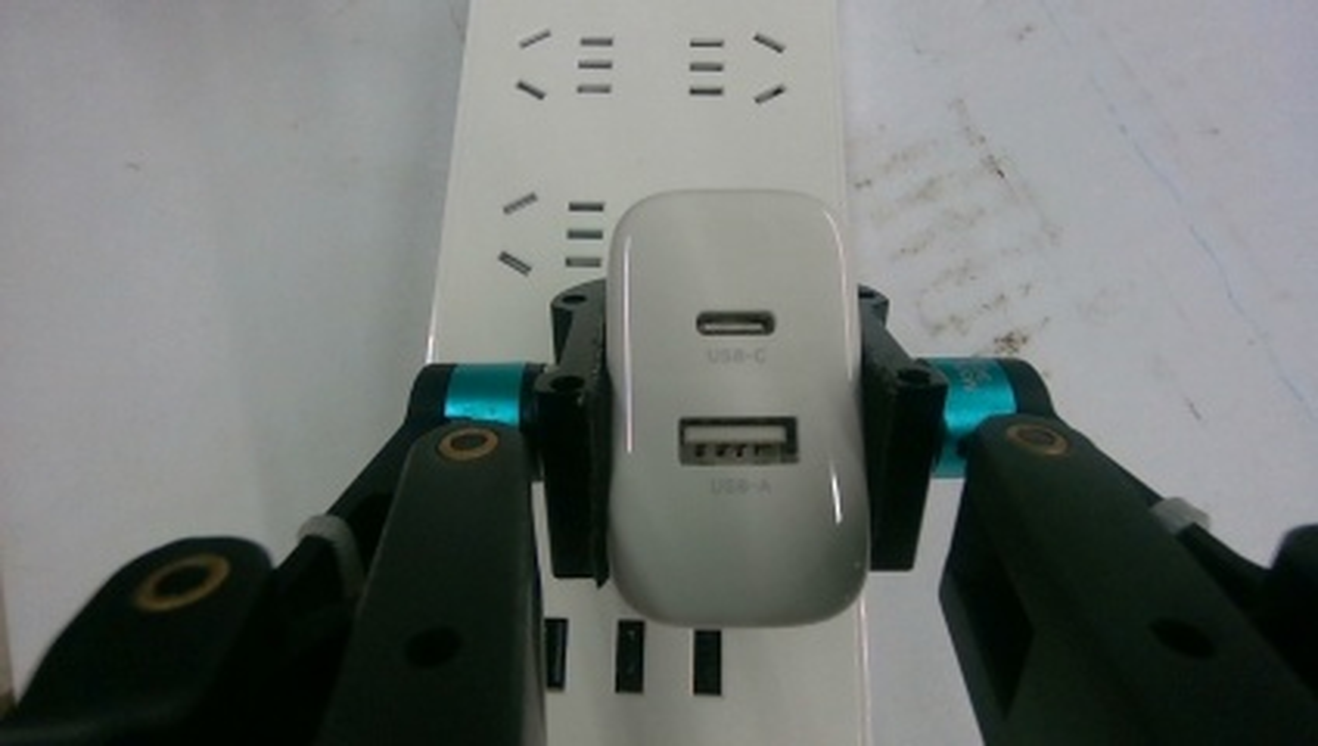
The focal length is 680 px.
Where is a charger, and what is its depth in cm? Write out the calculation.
Pixel: (738, 505)
Endpoints: (733, 190), (739, 625)
Apparent span = √((739 − 733)² + (625 − 190)²) = 435 px
Physical span ≈ 6.0 cm
Distance = focal length × physical span / apparent span = 680 × 6.0 / 435 = 9.4 cm
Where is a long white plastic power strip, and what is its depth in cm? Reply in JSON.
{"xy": [632, 101], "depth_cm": 15.1}
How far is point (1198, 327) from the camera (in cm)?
16.7
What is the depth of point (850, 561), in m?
0.087
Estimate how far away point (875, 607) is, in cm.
15.1
